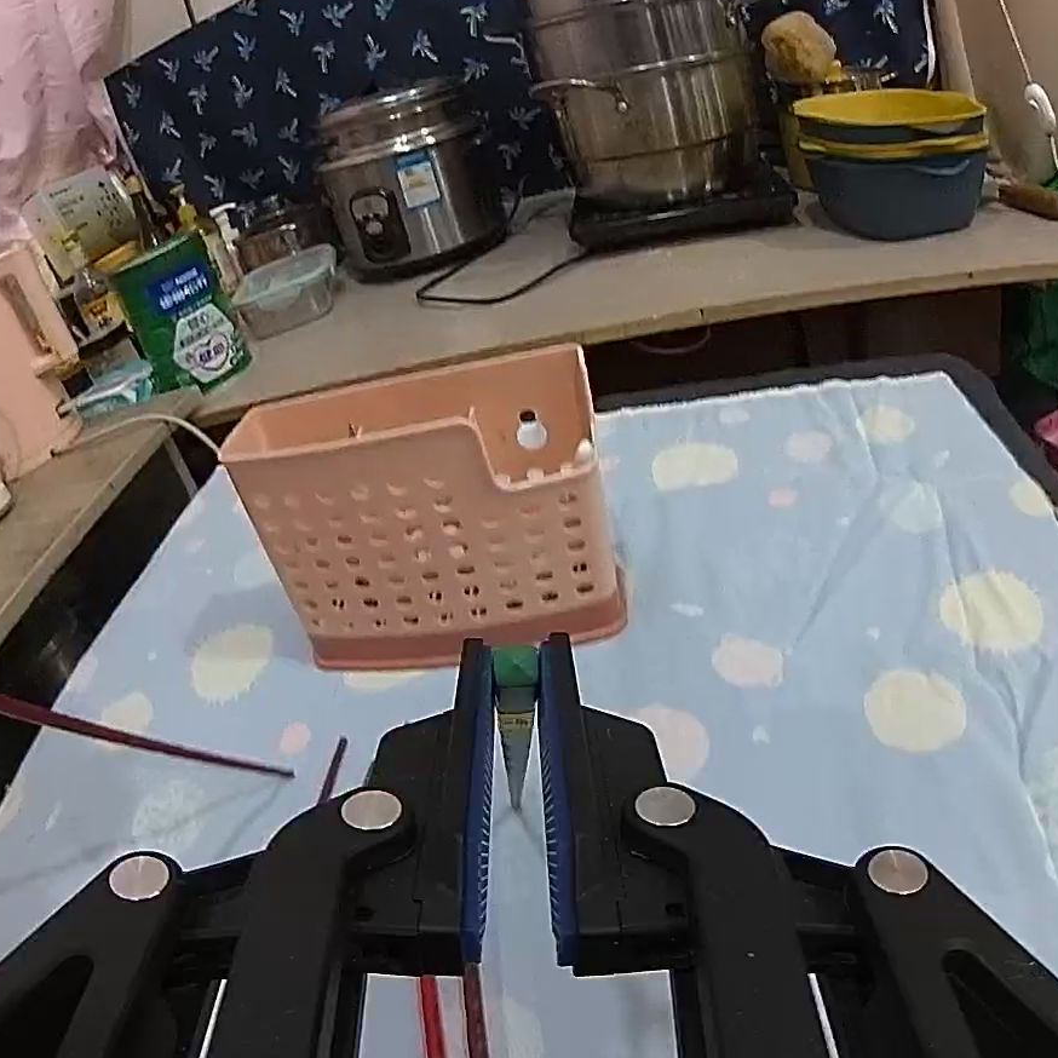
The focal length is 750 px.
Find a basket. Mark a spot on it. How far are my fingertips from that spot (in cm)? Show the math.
Where the fingertips would meet: at (523, 684), depth ≈ 12.9 cm
Basket: at (414, 518), depth ≈ 35.8 cm
Ahead = object depth - fingertip depth = 35.8 - 12.9 = 22.9 cm
Right of the fingertips ≈ -5.0 cm
Down from the fingertips ≈ -1.7 cm
Total distance = sqrt(ahead^2 + right^2 + down^2) = sqrt(22.9^2 + (-5.0)^2 + (-1.7)^2) = 23.5 cm
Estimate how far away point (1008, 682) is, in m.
0.29
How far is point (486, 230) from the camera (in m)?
1.02
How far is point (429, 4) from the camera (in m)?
1.03
